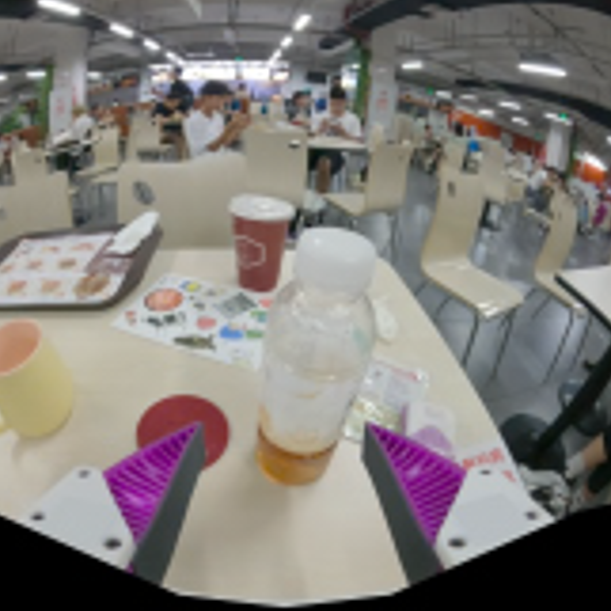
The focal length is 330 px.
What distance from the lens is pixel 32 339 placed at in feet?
0.821

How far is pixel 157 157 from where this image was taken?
11.859 ft

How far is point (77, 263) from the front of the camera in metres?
0.492

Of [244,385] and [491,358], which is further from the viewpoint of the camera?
[491,358]

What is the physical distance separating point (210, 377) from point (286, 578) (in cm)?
22.5

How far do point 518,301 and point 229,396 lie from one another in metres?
1.375

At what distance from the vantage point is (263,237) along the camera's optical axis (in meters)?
0.441

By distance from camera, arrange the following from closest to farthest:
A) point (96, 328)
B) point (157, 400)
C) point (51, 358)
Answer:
1. point (51, 358)
2. point (157, 400)
3. point (96, 328)

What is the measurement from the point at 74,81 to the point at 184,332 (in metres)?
7.728

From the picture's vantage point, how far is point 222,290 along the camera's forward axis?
0.487m

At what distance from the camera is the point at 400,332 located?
453mm

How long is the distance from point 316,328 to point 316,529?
0.174 metres

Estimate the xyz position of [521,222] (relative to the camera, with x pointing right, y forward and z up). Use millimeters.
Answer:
(3562, 4441, 1353)

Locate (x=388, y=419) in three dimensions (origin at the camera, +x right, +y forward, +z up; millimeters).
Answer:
(87, 322, -117)

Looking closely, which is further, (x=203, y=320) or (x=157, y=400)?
(x=203, y=320)

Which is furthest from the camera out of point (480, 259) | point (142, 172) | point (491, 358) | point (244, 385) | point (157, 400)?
point (480, 259)

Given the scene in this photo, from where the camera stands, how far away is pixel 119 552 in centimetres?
5.3

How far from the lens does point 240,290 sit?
493mm

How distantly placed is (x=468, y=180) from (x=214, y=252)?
1231 mm

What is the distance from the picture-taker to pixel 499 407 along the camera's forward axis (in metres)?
1.366

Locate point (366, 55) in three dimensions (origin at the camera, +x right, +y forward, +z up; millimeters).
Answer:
(1362, 5340, 5203)

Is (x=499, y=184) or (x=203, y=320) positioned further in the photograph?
(x=499, y=184)

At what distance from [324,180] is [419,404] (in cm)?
269.9
